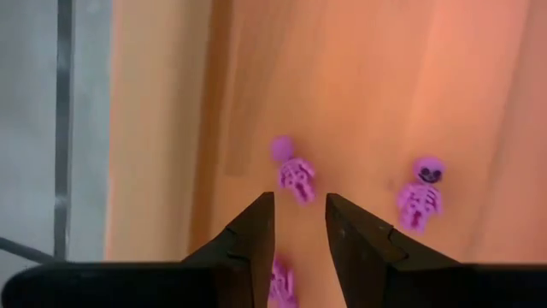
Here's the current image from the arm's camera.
At what distance from the camera does the tiny purple plastic skeleton at (419, 202) appear in centimeters? 12.2
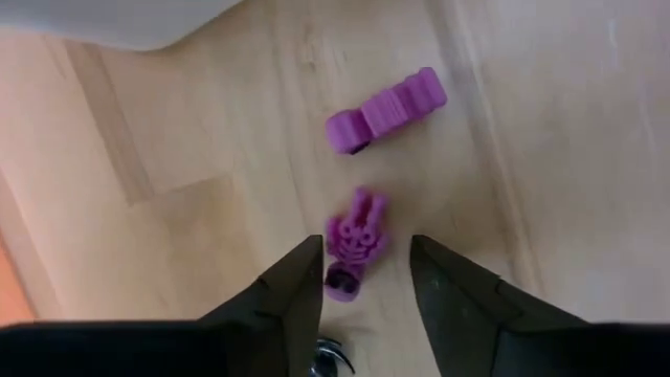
At what distance from the camera does the tiny purple plastic skeleton at (357, 240) appear in centimeters? 10.1
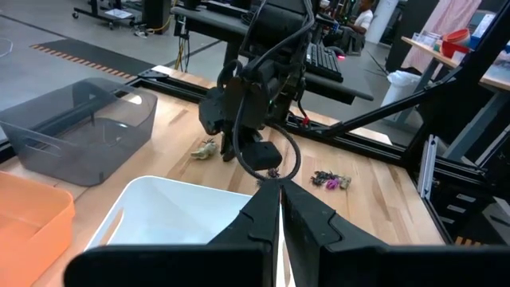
At what distance from the camera does the orange tray at (36, 204) appear in centimeters? 29.7
